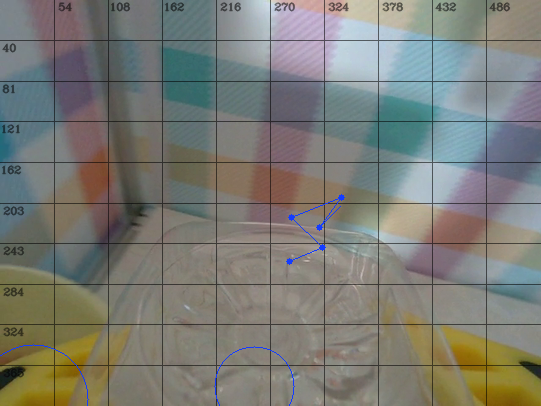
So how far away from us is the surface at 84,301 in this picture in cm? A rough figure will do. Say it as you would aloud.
twenty-four centimetres
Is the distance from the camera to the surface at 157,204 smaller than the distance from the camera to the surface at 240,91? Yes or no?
no
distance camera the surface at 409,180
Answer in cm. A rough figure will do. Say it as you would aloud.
fifty-seven centimetres
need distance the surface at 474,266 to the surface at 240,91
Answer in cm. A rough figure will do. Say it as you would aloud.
fifty-seven centimetres
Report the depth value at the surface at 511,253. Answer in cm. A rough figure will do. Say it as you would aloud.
sixty-two centimetres
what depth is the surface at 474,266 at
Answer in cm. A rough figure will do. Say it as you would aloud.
sixty-six centimetres
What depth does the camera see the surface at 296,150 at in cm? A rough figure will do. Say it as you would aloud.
fifty-eight centimetres
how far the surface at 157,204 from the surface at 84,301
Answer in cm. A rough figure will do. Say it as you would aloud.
fifty-one centimetres
